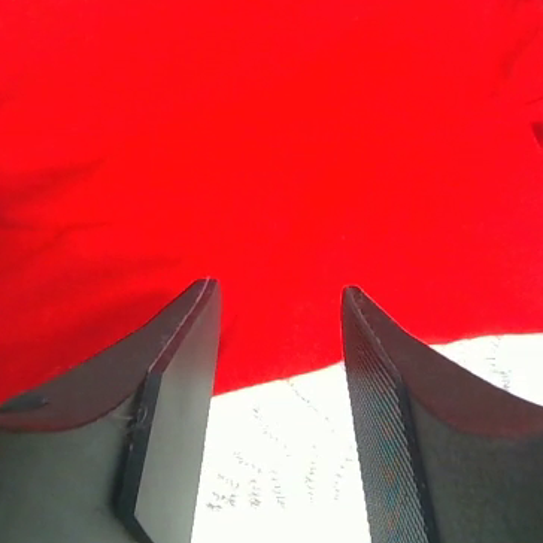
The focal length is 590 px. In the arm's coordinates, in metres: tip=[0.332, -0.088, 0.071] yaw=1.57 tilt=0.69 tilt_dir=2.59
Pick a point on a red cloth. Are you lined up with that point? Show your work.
Red cloth: at (111, 84)
Spot straight below the gripper: (230, 251)
Offset right in the picture ≈ -0.032 m
Offset up in the picture ≈ 0.051 m
Picture right, in the arm's axes = (cos(yaw), sin(yaw)) = (cos(1.57), sin(1.57)) = (0.001, 1.000)
Picture up, in the arm's axes = (-sin(yaw), cos(yaw)) = (-1.000, 0.001)
Move = offset right × picture right + offset up × picture up = -0.032 × (0.001, 1.000) + 0.051 × (-1.000, 0.001) = (-0.051, -0.032) m
Goal = tip + move = (0.332, -0.088) + (-0.051, -0.032) = (0.281, -0.120) m
Distance to move = √((-0.051)² + (-0.032)²) = 0.060 m
Lined up (within 0.02 m)? 0.060 ≥ 0.02, so no
